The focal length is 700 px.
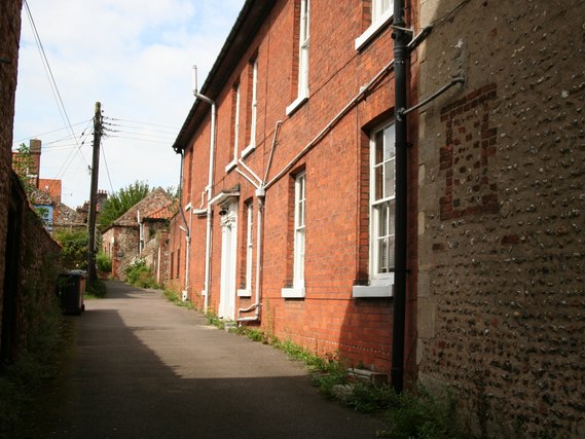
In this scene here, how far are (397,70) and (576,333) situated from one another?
4034 mm

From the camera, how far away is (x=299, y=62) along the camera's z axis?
12.8 meters

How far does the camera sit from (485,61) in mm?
6374

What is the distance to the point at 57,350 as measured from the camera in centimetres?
1142

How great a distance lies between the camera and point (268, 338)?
44.1 feet

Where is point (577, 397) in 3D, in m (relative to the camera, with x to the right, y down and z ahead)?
(2.00, 1.25, 4.90)

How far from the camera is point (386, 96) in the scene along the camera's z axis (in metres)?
8.62

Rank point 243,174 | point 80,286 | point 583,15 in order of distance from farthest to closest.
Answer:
point 80,286 → point 243,174 → point 583,15

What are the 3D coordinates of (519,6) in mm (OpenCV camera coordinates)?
(1918, -1797, 5908)

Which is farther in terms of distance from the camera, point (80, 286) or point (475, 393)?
point (80, 286)

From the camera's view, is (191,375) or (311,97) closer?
(191,375)

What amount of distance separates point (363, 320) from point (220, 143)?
11304 millimetres

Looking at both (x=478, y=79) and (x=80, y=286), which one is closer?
(x=478, y=79)

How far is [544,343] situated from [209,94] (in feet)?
53.0

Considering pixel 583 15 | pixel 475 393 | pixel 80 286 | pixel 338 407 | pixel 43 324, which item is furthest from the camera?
pixel 80 286

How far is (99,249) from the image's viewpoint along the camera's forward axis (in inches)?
2048

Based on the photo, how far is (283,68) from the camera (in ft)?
44.0

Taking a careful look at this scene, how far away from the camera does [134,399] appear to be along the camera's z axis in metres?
7.96

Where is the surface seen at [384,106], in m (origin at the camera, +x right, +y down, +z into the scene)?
(1.13, -1.40, 8.65)

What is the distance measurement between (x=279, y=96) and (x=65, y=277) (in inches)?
319

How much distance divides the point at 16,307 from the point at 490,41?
630 centimetres

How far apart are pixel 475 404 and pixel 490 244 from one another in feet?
4.59

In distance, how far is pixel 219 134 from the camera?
64.4 feet
